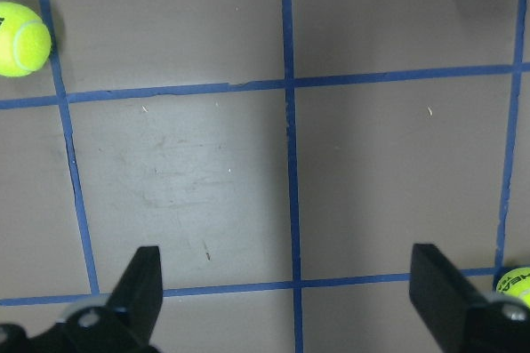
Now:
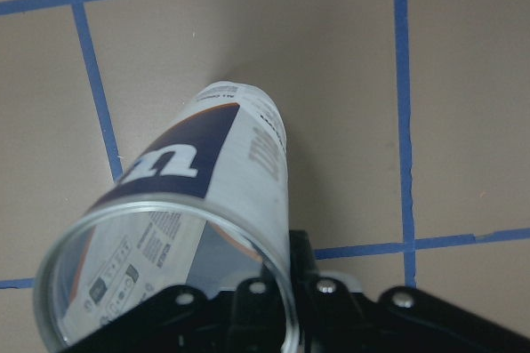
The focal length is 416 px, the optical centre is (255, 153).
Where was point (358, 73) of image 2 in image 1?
out of view
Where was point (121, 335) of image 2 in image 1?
on the gripper
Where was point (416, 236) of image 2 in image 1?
[523, 59]
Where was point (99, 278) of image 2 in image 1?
out of view
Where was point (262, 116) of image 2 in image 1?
out of view
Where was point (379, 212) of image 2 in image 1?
[497, 34]
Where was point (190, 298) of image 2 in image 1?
on the gripper
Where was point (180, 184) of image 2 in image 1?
out of view
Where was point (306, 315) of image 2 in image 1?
on the gripper
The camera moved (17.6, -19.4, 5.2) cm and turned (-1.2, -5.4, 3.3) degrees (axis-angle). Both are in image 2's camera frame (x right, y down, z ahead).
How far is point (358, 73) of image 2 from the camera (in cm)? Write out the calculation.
In image 1: out of view, so can't triangulate
Estimated depth: about 31.5 cm
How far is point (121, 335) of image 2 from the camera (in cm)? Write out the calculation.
In image 1: it moves with the camera, so can't triangulate
Estimated depth: about 9.3 cm
